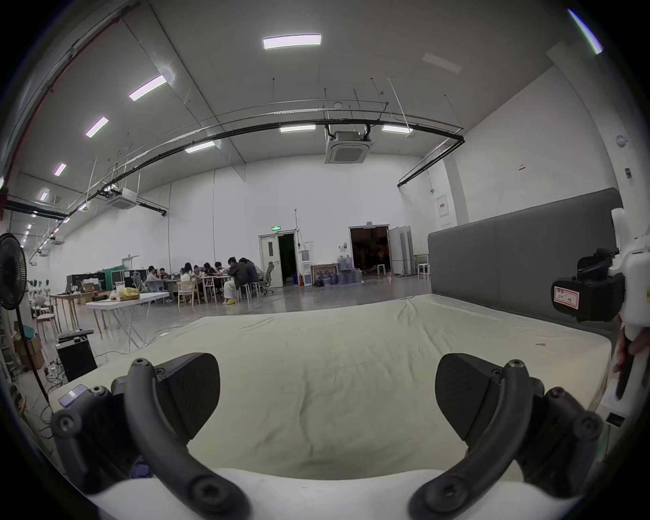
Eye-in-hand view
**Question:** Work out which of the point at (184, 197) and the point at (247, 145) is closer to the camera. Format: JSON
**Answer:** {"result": "point at (247, 145)"}

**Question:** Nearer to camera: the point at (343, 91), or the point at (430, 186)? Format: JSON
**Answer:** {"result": "point at (343, 91)"}

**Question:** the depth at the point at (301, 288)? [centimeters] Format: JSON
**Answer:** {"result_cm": 644}

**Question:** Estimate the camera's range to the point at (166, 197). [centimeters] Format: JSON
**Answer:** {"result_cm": 671}

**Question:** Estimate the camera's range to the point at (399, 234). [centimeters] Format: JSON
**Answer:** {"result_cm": 658}

